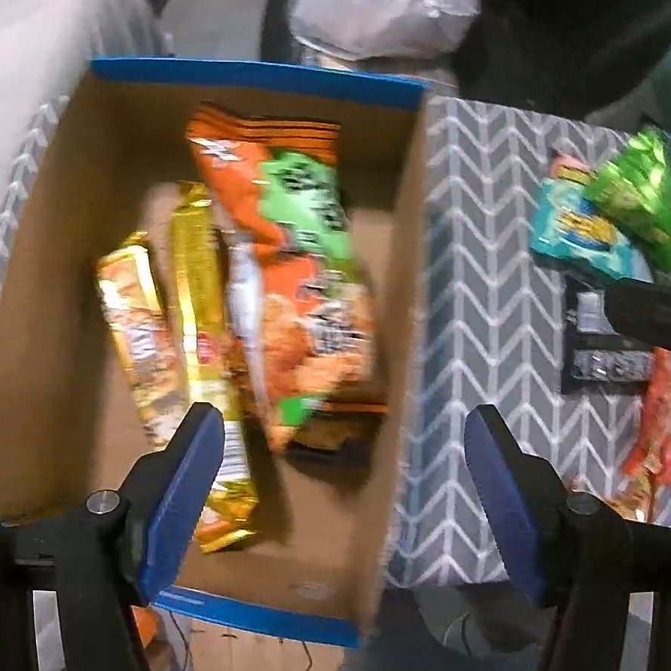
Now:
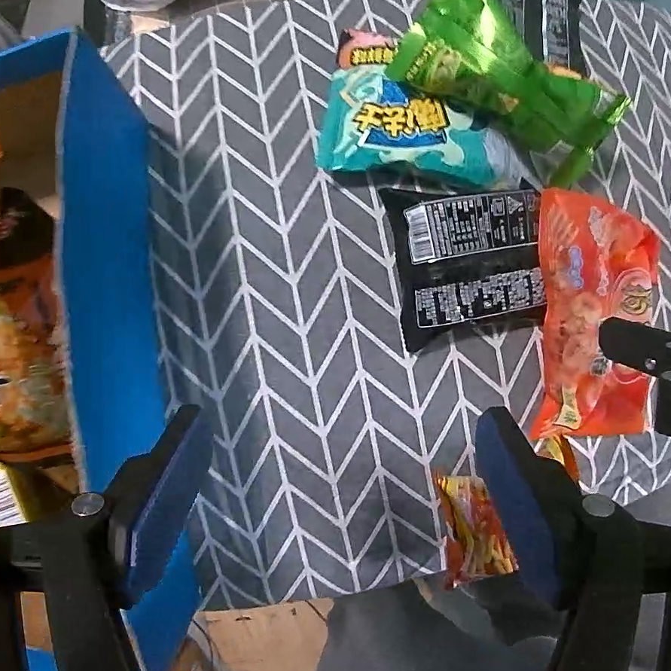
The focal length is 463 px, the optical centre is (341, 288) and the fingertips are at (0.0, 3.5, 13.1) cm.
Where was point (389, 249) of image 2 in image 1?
[560, 318]
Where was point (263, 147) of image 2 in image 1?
[483, 218]
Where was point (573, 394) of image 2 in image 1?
[658, 446]
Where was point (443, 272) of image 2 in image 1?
[596, 341]
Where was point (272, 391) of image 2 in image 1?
[461, 405]
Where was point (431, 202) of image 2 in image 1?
[599, 291]
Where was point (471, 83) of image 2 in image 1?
[639, 216]
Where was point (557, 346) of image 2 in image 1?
[654, 409]
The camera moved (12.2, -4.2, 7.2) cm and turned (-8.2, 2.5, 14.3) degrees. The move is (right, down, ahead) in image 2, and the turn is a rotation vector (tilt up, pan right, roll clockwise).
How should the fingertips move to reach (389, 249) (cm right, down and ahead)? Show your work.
Match in image 1: (560, 318)
Lens distortion: too large to triangulate
Depth ≈ 26.3 cm
Right of the camera = (x - centre x) · depth / focal length = (389 - 341) · 26.3 / 463 = 2.7 cm
Down from the camera = (y - centre y) · depth / focal length = (249 - 288) · 26.3 / 463 = -2.2 cm
From the fingertips = (right, down, depth) - fingertips = (2.7, -2.2, 26.3) - (0.0, 3.5, 13.1) = (2.7, -5.7, 13.2) cm
Between the fingers? no
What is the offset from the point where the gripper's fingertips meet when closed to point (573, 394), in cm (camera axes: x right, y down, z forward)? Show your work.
Match in image 1: (658, 446)
Lens distortion: too large to triangulate
Depth ≈ 23.5 cm
Right of the camera ≈ 13.2 cm
Down from the camera ≈ 6.0 cm
From the fingertips = (right, down, depth) - fingertips = (13.2, 6.0, 23.5) - (0.0, 3.5, 13.1) = (13.2, 2.5, 10.4) cm
Between the fingers? no
